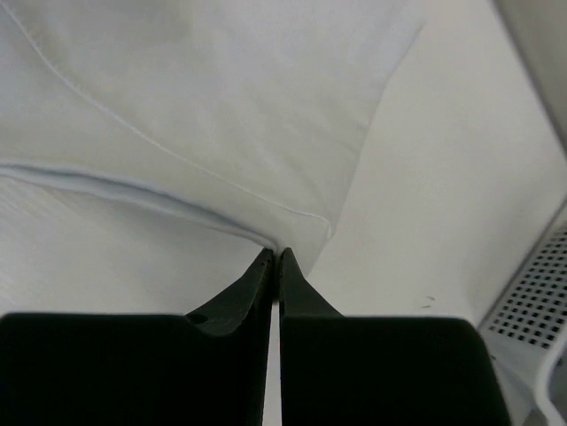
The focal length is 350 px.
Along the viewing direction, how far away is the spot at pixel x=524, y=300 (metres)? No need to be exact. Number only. 0.41
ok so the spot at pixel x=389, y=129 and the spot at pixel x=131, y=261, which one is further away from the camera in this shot spot at pixel x=389, y=129
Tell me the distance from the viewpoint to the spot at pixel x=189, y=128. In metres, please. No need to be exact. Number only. 0.27
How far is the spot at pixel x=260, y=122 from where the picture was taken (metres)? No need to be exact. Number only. 0.29
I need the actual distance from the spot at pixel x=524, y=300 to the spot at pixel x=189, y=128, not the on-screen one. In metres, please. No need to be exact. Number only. 0.42
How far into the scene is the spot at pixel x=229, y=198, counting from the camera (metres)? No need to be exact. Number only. 0.29
